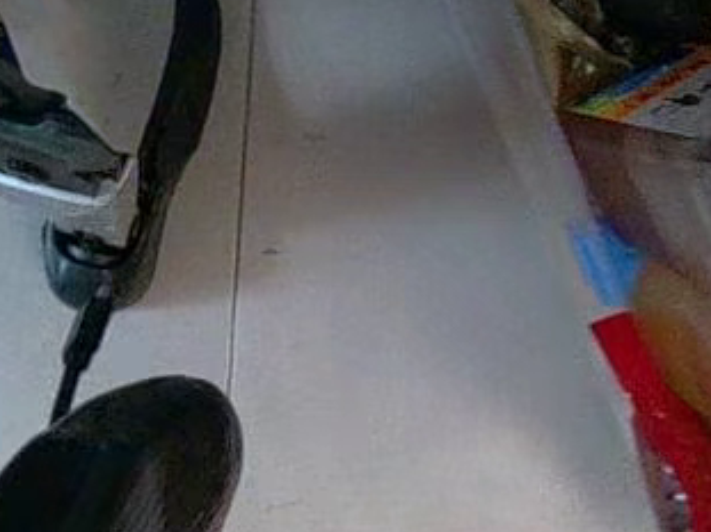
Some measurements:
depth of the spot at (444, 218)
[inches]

That's 24.1 inches.

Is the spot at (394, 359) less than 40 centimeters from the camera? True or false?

false

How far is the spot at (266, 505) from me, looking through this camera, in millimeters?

Somewhere near 655 millimeters.

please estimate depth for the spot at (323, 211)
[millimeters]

Depth: 608 millimeters.

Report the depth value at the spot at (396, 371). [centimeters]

The camera is 63.1 centimeters from the spot at (396, 371).

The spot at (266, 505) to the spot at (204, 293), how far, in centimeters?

Around 16.2 centimeters, point to point.

